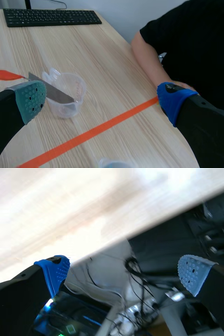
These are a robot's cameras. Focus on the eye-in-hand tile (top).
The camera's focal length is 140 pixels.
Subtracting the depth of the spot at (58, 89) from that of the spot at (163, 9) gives thirty-eight centimetres.
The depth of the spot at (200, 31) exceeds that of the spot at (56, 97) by thirteen centimetres.
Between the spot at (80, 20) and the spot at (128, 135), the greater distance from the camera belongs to the spot at (80, 20).
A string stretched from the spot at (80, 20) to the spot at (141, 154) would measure sixty-three centimetres.
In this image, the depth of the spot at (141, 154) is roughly thirty-four centimetres.
